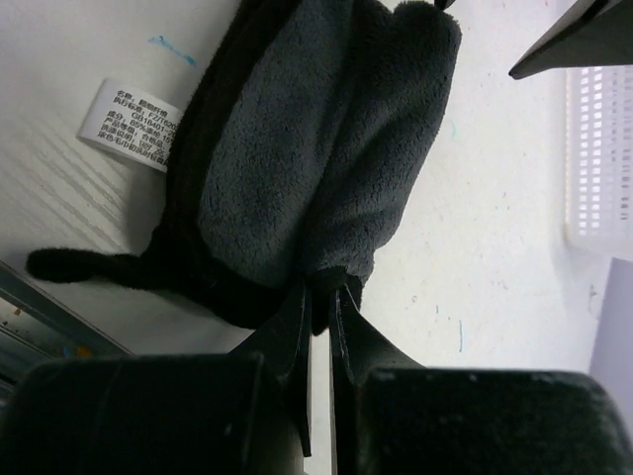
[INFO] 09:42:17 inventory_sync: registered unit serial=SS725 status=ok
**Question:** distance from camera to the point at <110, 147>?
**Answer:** 4.6 in.

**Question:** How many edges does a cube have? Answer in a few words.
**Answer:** Twelve edges

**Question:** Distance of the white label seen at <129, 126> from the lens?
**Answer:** 4.8 in.

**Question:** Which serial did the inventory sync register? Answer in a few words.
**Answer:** SS725

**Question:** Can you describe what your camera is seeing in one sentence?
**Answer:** Black gripper fingers are at a dark grey, fluffy folded cloth with a white printed tag, lying on a white, marked surface near a white plastic basket.

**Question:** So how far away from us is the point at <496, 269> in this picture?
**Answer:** 13.1 in.

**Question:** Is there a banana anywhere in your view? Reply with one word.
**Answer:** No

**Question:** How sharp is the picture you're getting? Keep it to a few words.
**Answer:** Somewhat soft and slightly blurry

